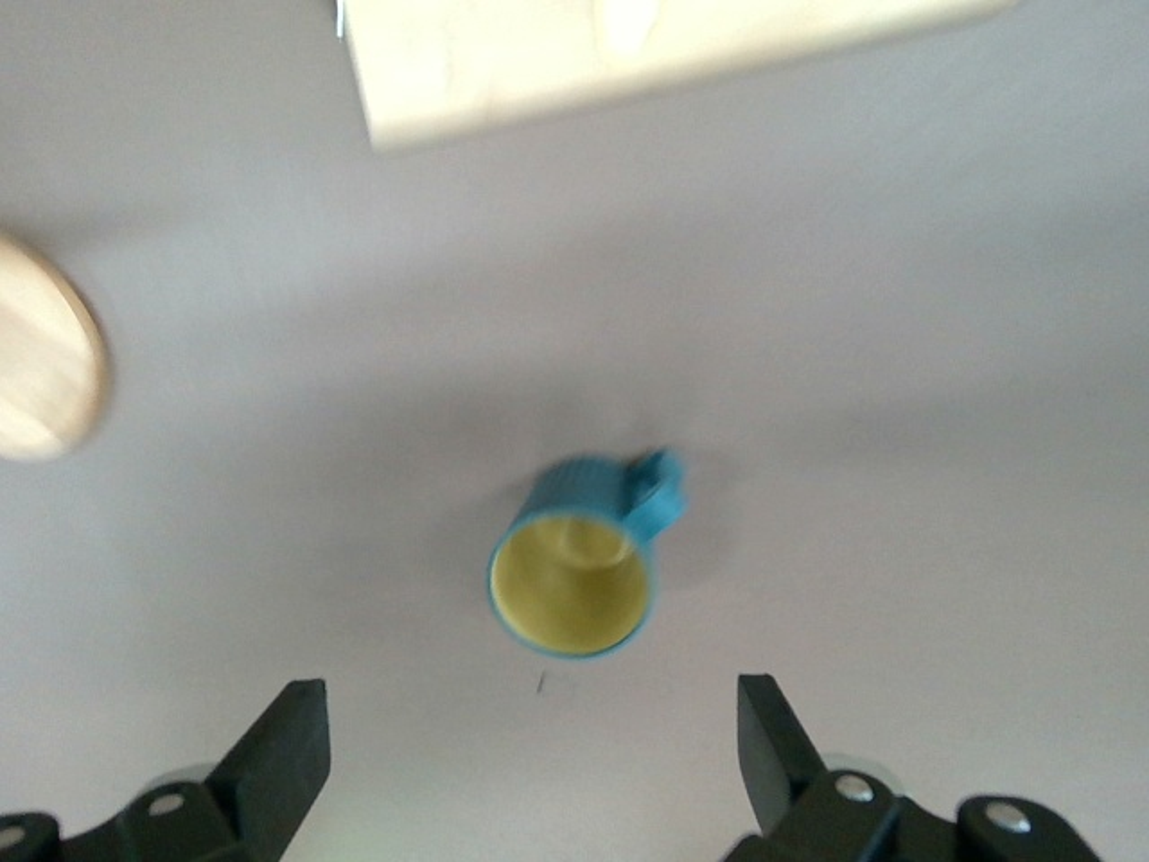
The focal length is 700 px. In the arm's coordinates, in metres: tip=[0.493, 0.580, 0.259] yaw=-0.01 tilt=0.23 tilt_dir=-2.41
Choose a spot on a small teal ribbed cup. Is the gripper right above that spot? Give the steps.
Small teal ribbed cup: at (580, 570)
Where the gripper would land: (627, 423)
Error right in the image ≈ -0.024 m
Error up in the image ≈ -0.081 m
Image right, in the arm's axes = (cos(yaw), sin(yaw)) = (cos(-0.01), sin(-0.01)) = (1.000, -0.010)
Image up, in the arm's axes = (-sin(yaw), cos(yaw)) = (0.010, 1.000)
Move = error right × image right + error up × image up = -0.024 × (1.000, -0.010) + (-0.081) × (0.010, 1.000) = (-0.025, -0.081) m
Target = tip + move = (0.493, 0.580) + (-0.025, -0.081) = (0.468, 0.499) m
Distance to move = √((-0.025)² + (-0.081)²) = 0.085 m
Lined up (within 0.02 m)? 0.085 ≥ 0.02, so no
